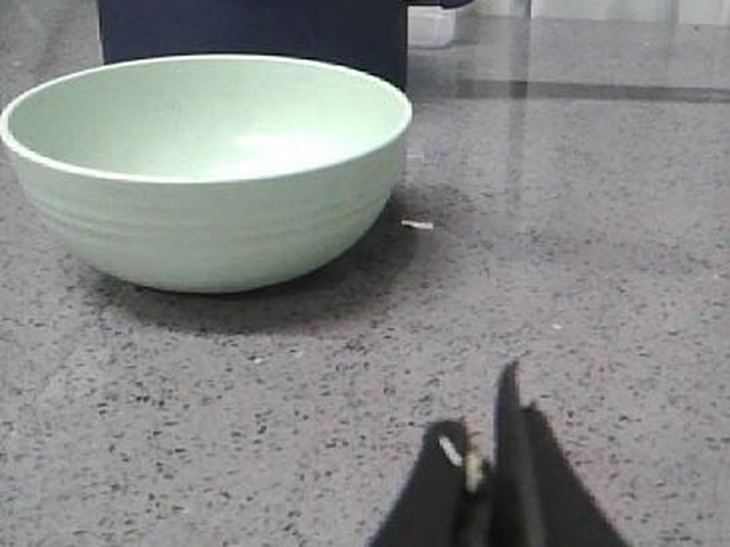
sideways offset of the green bowl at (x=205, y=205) from fingertips = 8 centimeters to the left.
TCP approach distance the green bowl = 16 centimeters.
